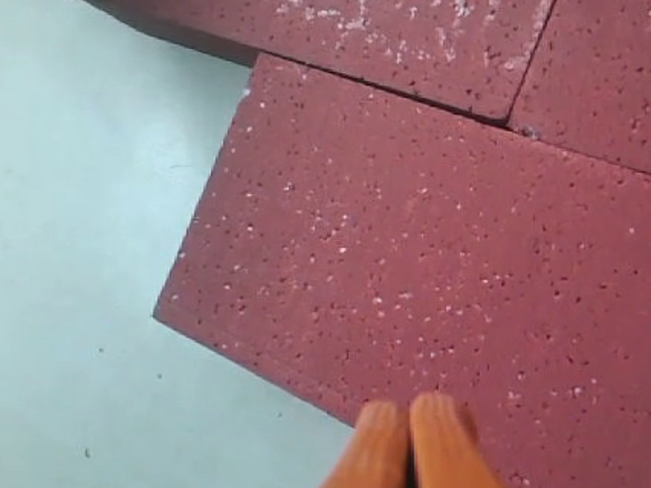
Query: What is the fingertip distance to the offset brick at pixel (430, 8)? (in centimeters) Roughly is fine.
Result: 21
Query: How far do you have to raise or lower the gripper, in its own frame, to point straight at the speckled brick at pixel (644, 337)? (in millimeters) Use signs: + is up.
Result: -36
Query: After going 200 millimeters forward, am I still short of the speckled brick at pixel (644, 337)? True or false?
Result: false
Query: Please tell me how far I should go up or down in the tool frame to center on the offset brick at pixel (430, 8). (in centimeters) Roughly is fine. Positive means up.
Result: 6
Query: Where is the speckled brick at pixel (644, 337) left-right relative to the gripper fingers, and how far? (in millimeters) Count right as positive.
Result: 74
